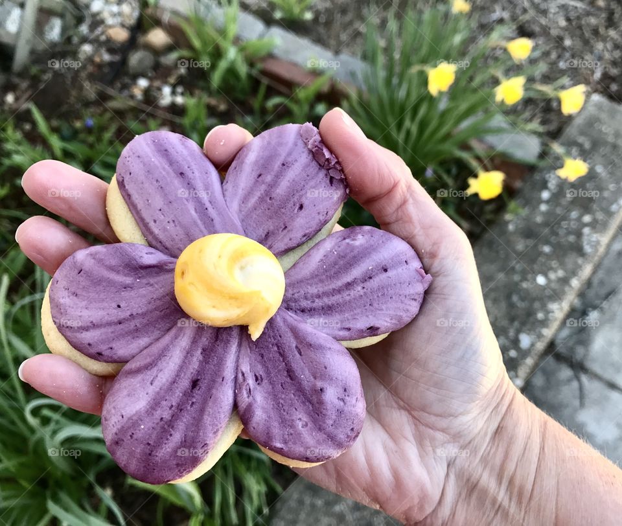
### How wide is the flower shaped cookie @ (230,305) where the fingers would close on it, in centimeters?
10.7cm

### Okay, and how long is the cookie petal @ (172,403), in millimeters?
50mm

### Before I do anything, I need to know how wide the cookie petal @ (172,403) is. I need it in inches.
1.4in

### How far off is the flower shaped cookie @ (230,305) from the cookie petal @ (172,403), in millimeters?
35mm

